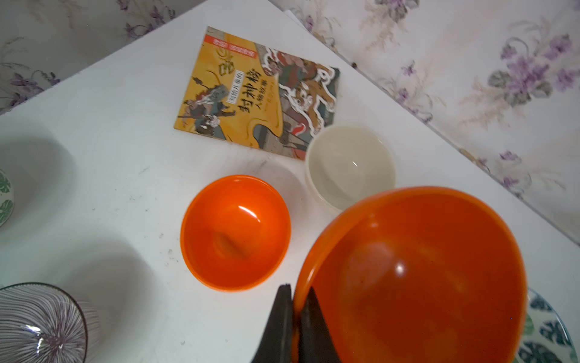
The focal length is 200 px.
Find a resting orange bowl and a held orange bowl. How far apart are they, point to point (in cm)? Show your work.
Resting orange bowl: at (235, 232), depth ≈ 23.9 cm
Held orange bowl: at (414, 276), depth ≈ 12.6 cm
Offset in the image plane ≈ 14.1 cm
Depth offset = 23.9 - 12.6 = 11.3 cm
Total distance = sqrt(offset in the image plane^2 + depth offset^2) = sqrt(14.1^2 + 11.3^2) = 18.1 cm
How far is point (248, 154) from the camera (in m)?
0.301
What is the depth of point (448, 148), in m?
0.358
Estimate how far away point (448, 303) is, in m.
0.121
